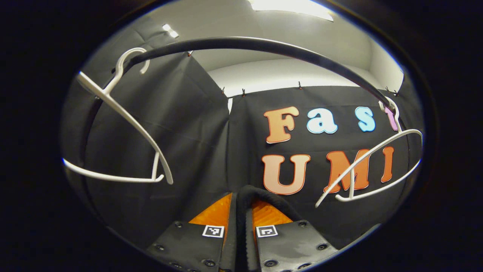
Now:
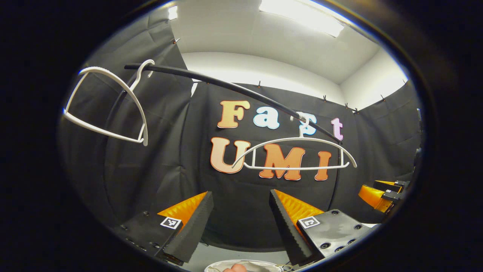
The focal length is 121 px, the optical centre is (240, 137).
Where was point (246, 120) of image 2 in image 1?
[299, 129]
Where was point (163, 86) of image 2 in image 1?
[192, 105]
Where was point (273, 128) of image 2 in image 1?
[332, 132]
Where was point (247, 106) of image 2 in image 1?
[296, 112]
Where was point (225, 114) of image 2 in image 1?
[272, 127]
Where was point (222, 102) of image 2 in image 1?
[265, 114]
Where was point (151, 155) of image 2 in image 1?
[192, 183]
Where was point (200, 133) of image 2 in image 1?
[248, 153]
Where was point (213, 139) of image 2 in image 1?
[264, 158]
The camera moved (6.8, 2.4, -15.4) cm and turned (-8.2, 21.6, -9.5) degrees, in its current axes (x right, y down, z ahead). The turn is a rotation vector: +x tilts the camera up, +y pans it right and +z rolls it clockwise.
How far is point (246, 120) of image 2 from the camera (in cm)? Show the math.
In image 1: (299, 129)
Lens distortion: too large to triangulate
Depth ≈ 101.9 cm
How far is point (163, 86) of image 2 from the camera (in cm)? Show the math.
In image 1: (192, 105)
Lens distortion: too large to triangulate
Depth ≈ 64.8 cm
